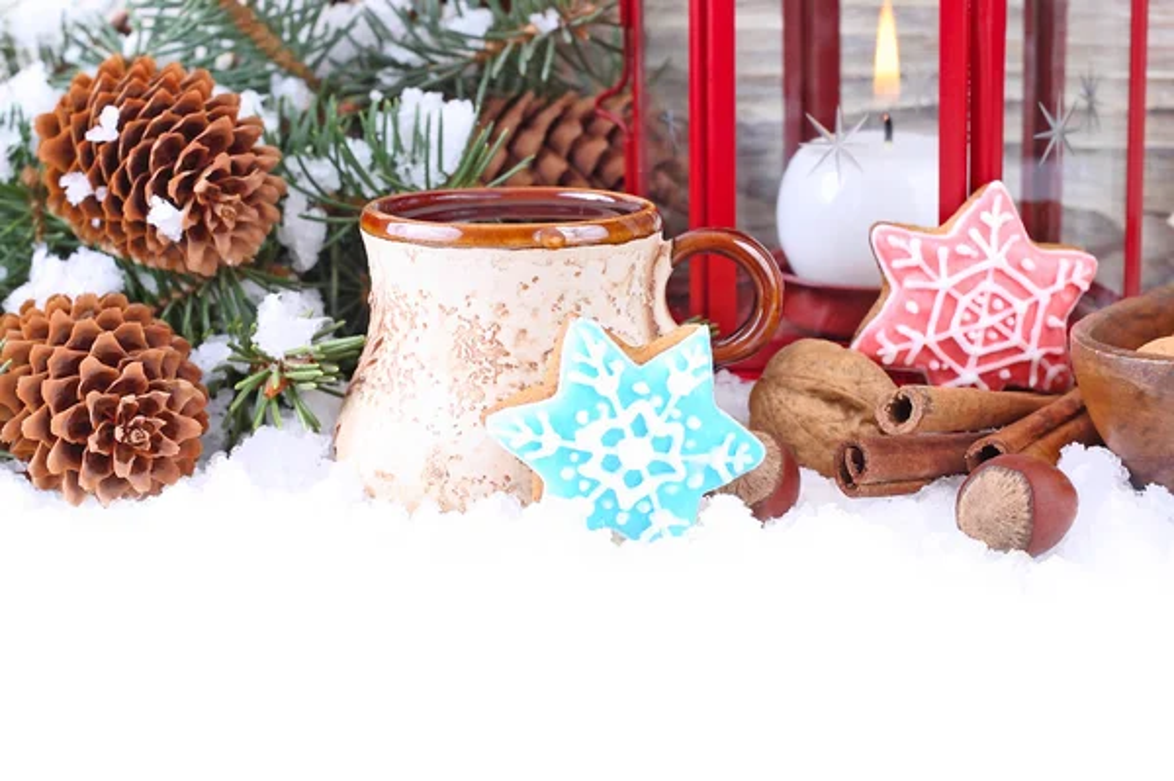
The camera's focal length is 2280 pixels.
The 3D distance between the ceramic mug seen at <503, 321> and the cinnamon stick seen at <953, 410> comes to 130 mm.
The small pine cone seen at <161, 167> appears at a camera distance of 649 mm.
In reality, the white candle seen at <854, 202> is 57 mm wide.
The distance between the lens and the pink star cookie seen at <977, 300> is 666 mm.
